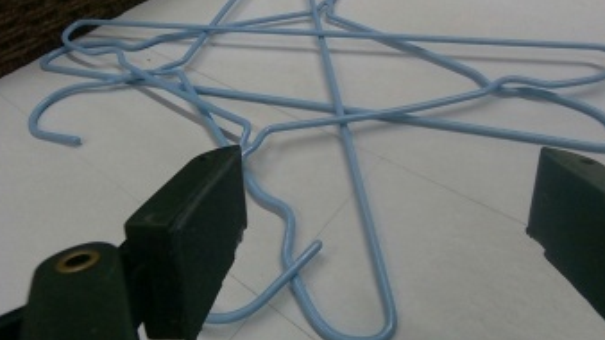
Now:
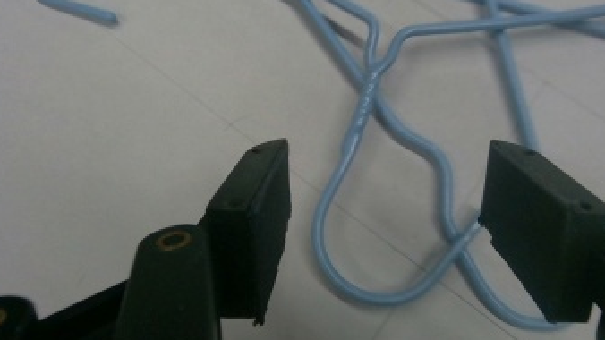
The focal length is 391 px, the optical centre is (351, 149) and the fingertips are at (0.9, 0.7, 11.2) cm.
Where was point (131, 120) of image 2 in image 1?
[68, 204]
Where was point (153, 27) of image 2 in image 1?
[103, 145]
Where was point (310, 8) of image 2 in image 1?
[212, 124]
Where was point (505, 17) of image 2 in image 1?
[347, 116]
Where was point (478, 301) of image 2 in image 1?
[308, 325]
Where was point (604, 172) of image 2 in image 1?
[425, 216]
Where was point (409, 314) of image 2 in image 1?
out of view
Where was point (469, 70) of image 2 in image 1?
[324, 155]
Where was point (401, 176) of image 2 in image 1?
[260, 230]
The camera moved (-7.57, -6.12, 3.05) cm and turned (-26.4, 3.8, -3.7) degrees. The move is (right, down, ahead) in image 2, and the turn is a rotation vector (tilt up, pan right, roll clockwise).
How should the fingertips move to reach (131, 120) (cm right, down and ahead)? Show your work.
In image 1: (68, 204)
Lens distortion: small
Without the rotation = (68, 204) rotated by (26.4, -3.8, 3.7) degrees = (11, -5)
Disparity in y = -5 - 120 = -125 px
Pixels from centre = -5 - 149 = -154 px
Depth = (focal length * move down - pixels from centre * move ahead) / disparity = (391 * (-6.12) - (-154) * 3.05) / (-125) = (-2392.92 - (-469.7)) / (-125) = -1923.22 / (-125) = 15.4 cm
Right of the camera = (x - centre x) * depth / focal length = (131 - 351) * 15.4 / 391 = -8.7 cm
Down from the camera = (y - centre y) * depth / focal length = (120 - 149) * 15.4 / 391 = -1.1 cm
From the fingertips = (right, down, depth) - fingertips = (-8.7, -1.1, 15.4) - (0.9, 0.7, 11.2) = (-9.6, -1.8, 4.2) cm
Between the fingers? no
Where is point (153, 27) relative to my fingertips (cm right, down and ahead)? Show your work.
In image 1: (103, 145)
Lens distortion: small
Without the rotation = (103, 145) rotated by (26.4, -3.8, 3.7) degrees = (34, -77)
Disparity in x = 34 - 153 = -119 px
Pixels from centre = 34 - 351 = -317 px
Depth = (focal length * move right - pixels from centre * move ahead) / disparity = (391 * (-7.57) - (-317) * 3.05) / (-119) = (-2959.87 - (-966.85)) / (-119) = -1993.02 / (-119) = 16.7 cm
Right of the camera ~ -8.6 cm
Down from the camera ~ -5.3 cm
From the fingertips = (right, down, depth) - fingertips = (-8.6, -5.3, 16.7) - (0.9, 0.7, 11.2) = (-9.5, -6.0, 5.5) cm
Between the fingers? no
